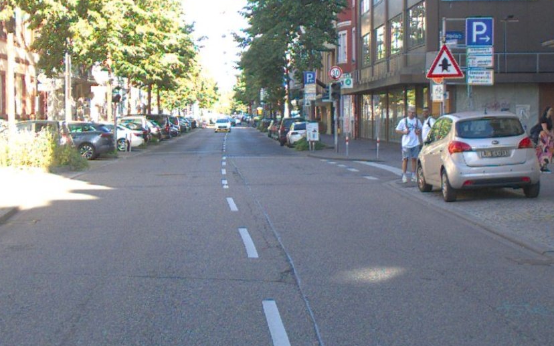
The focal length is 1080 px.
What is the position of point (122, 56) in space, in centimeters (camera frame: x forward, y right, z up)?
(6083, -875, 628)

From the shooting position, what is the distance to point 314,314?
8.65 metres

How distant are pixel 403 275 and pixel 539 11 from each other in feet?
121

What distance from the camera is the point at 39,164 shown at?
104 ft

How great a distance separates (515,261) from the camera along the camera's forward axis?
12.2 metres

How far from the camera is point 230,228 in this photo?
15.0 meters

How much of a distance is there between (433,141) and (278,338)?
50.9 ft

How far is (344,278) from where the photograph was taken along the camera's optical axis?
35.0 ft

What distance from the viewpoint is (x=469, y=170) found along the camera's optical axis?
20114 millimetres

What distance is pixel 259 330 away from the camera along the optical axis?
7.89 m

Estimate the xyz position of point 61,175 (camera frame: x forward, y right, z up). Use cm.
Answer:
(2893, -583, -5)

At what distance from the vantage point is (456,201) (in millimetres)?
20201

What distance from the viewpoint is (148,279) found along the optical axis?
10.4 m

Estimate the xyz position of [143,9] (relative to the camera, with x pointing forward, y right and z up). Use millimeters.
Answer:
(58772, -7323, 8590)
